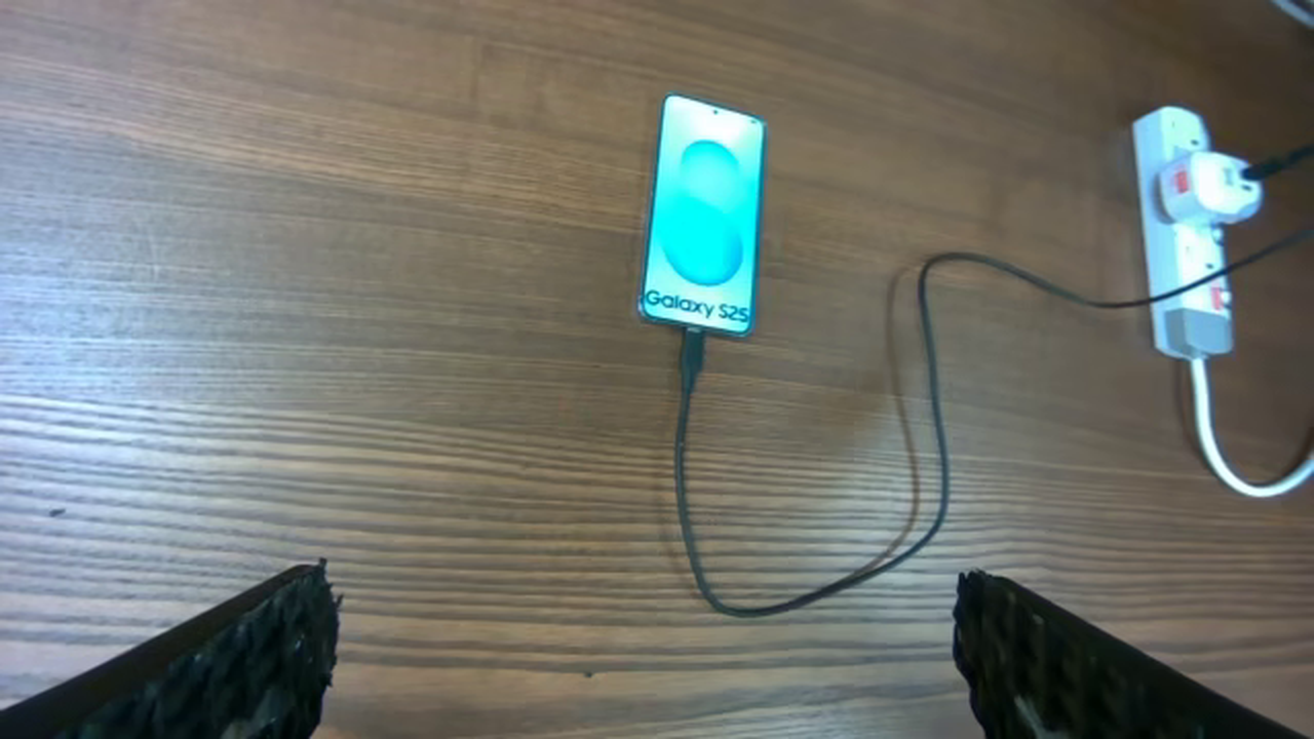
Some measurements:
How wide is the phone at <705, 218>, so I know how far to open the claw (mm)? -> 67 millimetres
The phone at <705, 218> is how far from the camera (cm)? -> 40.0 centimetres
